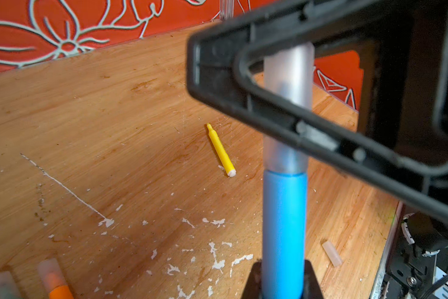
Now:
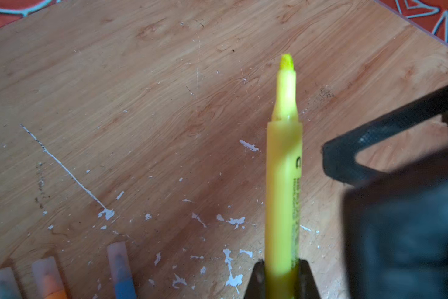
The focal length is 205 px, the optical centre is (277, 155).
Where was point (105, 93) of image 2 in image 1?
[104, 130]
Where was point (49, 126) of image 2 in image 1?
[50, 154]
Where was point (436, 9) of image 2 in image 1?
[344, 88]
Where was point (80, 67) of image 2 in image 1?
[80, 110]
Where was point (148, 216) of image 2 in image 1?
[144, 222]
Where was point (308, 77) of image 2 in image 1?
hidden
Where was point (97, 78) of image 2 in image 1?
[96, 119]
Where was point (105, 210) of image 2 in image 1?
[105, 220]
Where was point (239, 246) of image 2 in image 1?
[221, 239]
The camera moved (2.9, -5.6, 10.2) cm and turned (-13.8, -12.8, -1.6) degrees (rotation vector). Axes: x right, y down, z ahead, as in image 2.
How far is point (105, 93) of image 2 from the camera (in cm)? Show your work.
In image 1: (104, 130)
Lens distortion: small
Without the rotation = (104, 130) rotated by (13.8, 12.8, 1.6) degrees = (165, 81)
Parallax in x = 165 - 105 = 60 px
Pixels from centre = 165 - 277 = -112 px
Depth = (focal length × move right - pixels from centre × move ahead) / parallax = (205 × 2.9 - (-112) × 10.2) / 60 = (594.5 - (-1142.4)) / 60 = 1736.9 / 60 = 28.9 cm
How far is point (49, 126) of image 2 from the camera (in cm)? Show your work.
In image 1: (50, 154)
Lens distortion: small
Without the rotation = (50, 154) rotated by (13.8, 12.8, 1.6) degrees = (129, 103)
Parallax in x = 129 - 49 = 80 px
Pixels from centre = 129 - 277 = -148 px
Depth = (focal length × move right - pixels from centre × move ahead) / parallax = (205 × 2.9 - (-148) × 10.2) / 80 = (594.5 - (-1509.6)) / 80 = 2104.1 / 80 = 26.3 cm
